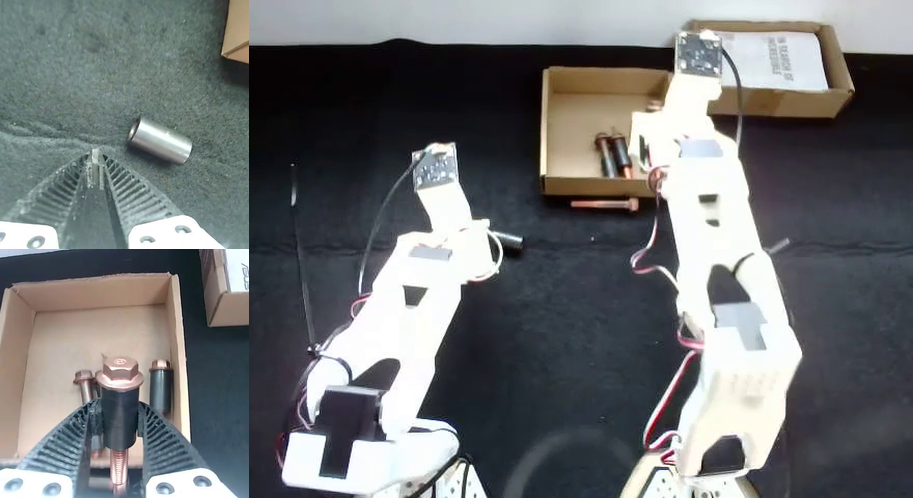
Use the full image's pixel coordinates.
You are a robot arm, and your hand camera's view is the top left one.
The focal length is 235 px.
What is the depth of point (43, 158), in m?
0.131
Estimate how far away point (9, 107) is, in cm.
12.8
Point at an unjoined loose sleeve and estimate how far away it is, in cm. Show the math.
Position in the image: (160, 140)
Edges: (130, 128), (189, 154)
Span in pixels = √((189 − 130)² + (154 − 128)²) = 64 px
True span ≈ 3.5 cm
Distance = focal length × true span ÷ span in pixels = 235 × 3.5 ÷ 64 = 12.9 cm
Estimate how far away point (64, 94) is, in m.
0.133
